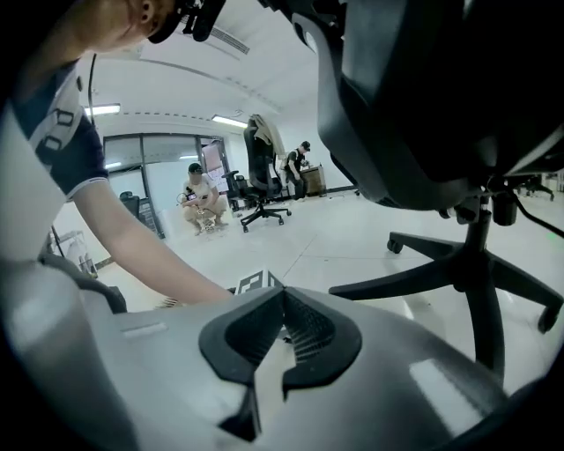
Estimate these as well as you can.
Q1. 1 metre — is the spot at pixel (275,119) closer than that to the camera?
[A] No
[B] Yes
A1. [A] No

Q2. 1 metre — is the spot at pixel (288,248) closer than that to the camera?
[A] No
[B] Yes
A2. [B] Yes

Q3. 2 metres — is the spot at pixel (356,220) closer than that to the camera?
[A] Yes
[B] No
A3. [A] Yes

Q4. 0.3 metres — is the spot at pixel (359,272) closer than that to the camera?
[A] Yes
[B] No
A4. [B] No

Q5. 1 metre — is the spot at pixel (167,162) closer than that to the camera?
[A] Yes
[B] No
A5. [B] No

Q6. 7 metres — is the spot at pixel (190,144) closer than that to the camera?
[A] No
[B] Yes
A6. [B] Yes

